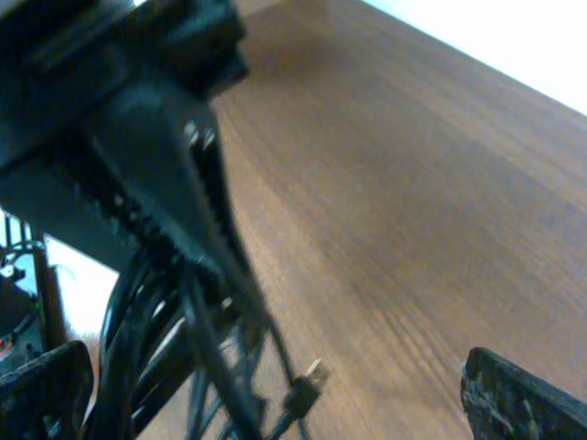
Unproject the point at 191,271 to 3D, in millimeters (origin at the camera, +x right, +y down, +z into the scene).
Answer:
(-29, 14, 110)

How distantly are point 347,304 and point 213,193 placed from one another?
32.0 centimetres

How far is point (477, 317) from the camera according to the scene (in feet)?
1.311

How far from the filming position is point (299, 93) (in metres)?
0.686

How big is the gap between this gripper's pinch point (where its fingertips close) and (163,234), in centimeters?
4.7

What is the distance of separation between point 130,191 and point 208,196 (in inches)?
1.42

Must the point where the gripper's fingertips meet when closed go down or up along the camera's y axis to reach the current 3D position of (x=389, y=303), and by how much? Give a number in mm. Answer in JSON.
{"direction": "down", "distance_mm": 53}

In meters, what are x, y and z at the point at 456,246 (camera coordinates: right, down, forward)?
(0.184, 0.030, 0.454)

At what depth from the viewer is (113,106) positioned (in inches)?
3.60

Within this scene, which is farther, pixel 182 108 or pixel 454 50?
pixel 454 50

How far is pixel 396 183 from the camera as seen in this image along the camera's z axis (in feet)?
1.725

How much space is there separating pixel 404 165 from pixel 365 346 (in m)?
0.262

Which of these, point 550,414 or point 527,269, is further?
point 527,269

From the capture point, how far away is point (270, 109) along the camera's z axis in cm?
66.9

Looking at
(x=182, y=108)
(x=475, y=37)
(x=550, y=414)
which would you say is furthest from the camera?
(x=475, y=37)

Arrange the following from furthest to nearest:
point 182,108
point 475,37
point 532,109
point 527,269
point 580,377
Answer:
point 475,37
point 532,109
point 527,269
point 580,377
point 182,108

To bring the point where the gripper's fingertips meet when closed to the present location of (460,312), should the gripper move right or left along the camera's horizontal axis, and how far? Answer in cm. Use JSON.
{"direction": "right", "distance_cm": 17.1}

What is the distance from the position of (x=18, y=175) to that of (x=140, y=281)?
40 mm

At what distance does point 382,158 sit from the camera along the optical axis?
56.0cm

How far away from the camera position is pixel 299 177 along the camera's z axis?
21.93 inches

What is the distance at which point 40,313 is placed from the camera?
0.443 m

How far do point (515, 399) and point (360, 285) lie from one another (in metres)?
0.367

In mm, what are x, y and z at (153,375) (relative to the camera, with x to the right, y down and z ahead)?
(-36, 40, 100)

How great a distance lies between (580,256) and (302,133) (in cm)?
38.7

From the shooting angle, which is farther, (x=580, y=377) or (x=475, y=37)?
(x=475, y=37)

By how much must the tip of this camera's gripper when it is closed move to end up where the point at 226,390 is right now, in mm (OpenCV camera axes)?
(-14, 8, 5)

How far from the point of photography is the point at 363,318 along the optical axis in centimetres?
41.4
